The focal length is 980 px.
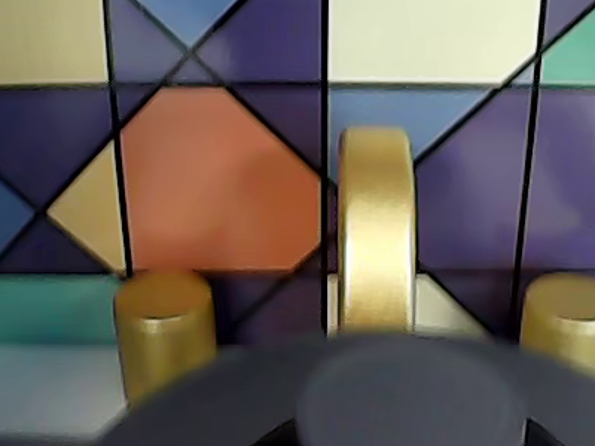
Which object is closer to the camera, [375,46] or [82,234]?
[375,46]

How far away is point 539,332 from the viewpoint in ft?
0.827

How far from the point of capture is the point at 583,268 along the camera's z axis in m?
0.282

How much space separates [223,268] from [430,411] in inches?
7.30

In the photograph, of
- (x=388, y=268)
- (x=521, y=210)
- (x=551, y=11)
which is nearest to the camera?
(x=388, y=268)

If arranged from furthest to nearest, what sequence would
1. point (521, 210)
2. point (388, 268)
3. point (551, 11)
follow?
point (521, 210), point (551, 11), point (388, 268)

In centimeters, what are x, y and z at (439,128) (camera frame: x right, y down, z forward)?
(3.8, -2.5, 26.0)

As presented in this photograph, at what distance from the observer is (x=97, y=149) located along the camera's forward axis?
26.6cm

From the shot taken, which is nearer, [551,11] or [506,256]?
[551,11]

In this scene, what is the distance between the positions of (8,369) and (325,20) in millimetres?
140

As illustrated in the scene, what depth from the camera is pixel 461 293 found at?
285 mm

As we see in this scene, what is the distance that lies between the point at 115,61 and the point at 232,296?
77mm

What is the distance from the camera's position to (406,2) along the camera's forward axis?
0.243 metres

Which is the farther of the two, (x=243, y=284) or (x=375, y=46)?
(x=243, y=284)

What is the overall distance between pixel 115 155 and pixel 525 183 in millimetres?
113

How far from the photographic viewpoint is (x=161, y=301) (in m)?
0.262

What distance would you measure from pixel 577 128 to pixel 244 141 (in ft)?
0.296

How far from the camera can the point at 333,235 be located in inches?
10.86

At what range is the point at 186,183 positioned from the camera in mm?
269

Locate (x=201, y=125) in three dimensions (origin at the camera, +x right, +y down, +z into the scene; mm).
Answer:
(-25, -26, 261)

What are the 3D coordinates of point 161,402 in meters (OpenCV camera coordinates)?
(-0.019, 0.024, 0.133)

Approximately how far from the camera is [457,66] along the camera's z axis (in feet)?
0.823
